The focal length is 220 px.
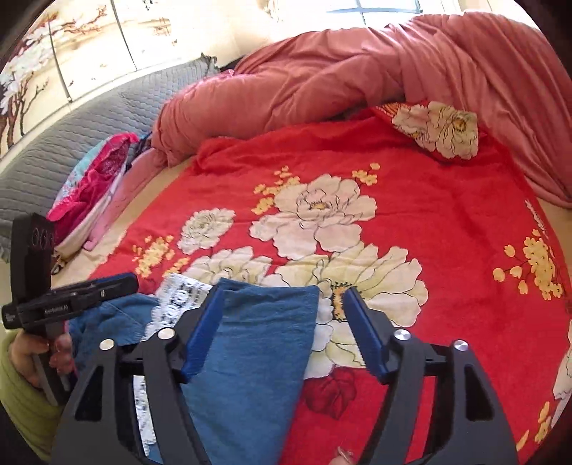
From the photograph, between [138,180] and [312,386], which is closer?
[312,386]

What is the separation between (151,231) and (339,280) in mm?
387

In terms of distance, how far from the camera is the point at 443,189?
239 millimetres

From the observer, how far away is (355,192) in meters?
0.297

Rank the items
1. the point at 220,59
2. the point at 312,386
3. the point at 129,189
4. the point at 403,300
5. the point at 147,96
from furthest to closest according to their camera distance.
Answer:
the point at 220,59 > the point at 147,96 > the point at 129,189 > the point at 403,300 > the point at 312,386

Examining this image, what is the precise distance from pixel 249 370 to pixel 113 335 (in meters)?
0.199

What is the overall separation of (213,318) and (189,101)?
2.415ft

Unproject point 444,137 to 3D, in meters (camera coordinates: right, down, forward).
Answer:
(0.250, -0.153, 0.250)

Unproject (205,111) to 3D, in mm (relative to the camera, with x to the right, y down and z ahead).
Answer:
(-234, -370, 547)

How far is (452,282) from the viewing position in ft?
0.527

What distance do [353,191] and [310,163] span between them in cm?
13.0

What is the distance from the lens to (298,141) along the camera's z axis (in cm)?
43.9

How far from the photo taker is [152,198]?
629mm

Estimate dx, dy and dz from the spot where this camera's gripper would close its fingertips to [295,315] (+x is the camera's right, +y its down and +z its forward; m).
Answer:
(0.009, 0.029, 0.043)

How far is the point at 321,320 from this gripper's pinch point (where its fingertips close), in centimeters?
7.5

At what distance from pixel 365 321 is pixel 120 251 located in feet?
1.717

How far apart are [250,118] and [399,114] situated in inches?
14.13

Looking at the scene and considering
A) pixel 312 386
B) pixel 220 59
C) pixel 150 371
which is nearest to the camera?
pixel 150 371

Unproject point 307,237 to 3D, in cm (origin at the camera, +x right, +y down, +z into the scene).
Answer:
(2.8, 0.2, 26.8)

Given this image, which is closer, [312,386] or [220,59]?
[312,386]

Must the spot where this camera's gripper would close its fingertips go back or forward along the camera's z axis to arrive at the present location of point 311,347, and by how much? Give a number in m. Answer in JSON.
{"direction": "forward", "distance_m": 0.025}

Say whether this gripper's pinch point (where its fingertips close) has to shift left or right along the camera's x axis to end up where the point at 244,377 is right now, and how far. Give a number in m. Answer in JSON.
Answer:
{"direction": "left", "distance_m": 0.031}

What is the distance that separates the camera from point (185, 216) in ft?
1.333

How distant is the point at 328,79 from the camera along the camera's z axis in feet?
1.204

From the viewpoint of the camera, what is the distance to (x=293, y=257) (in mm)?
252

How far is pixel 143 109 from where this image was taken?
100.8 cm
